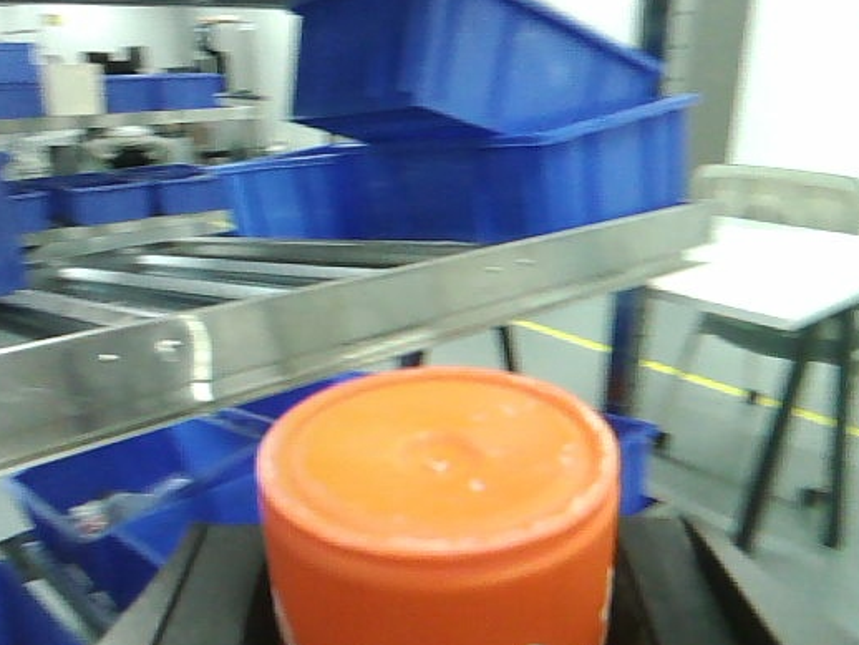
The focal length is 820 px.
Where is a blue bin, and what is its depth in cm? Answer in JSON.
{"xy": [405, 58], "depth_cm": 98.3}
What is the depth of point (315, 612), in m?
0.087
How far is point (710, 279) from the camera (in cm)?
219.7
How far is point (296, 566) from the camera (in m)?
0.086
